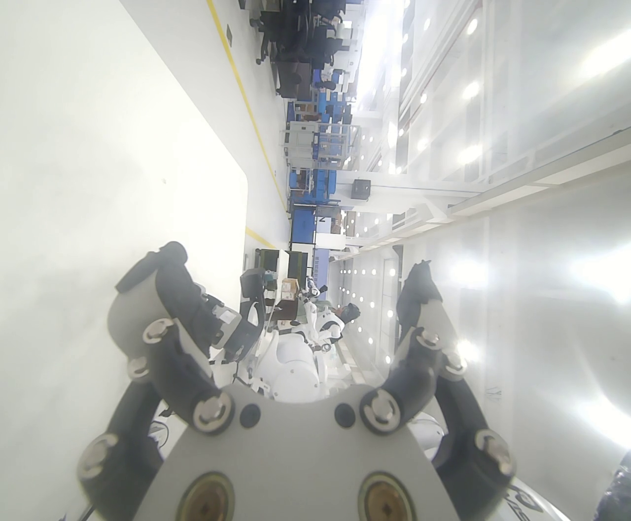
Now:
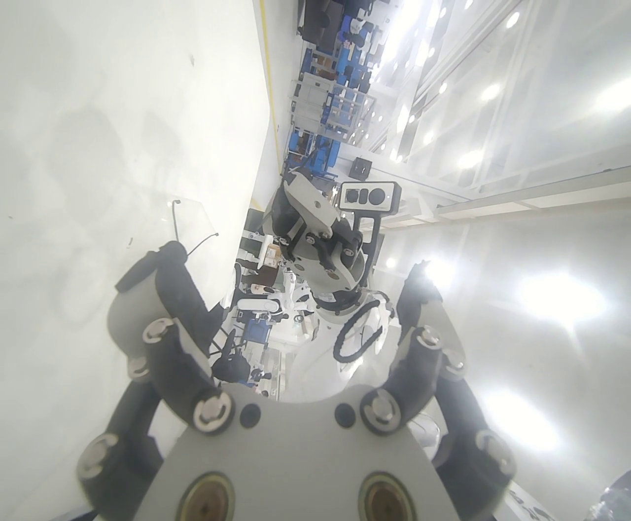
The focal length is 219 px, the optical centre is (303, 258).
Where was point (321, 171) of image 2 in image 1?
[324, 199]
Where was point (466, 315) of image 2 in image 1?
[514, 313]
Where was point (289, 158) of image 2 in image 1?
[292, 195]
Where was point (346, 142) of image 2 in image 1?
[341, 169]
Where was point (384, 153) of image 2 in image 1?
[382, 168]
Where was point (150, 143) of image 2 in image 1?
[139, 243]
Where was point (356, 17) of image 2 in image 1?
[323, 68]
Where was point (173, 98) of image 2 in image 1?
[152, 209]
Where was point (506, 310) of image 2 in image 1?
[558, 299]
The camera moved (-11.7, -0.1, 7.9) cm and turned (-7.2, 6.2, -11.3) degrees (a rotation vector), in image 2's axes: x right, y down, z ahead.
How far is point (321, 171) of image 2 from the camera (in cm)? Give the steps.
In image 1: (324, 199)
Lens distortion: small
Without the rotation = (324, 199) rotated by (7.2, -6.2, 11.3) degrees = (315, 172)
Parallax in x = 315 - 321 = -6 px, too small to triangulate
Depth ≈ 558.6 cm
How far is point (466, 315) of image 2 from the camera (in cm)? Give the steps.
In image 1: (514, 313)
Lens distortion: small
Without the rotation = (514, 313) rotated by (7.2, -6.2, 11.3) degrees = (457, 314)
Parallax in x = 457 - 466 = -9 px, too small to triangulate
Depth ≈ 427.2 cm
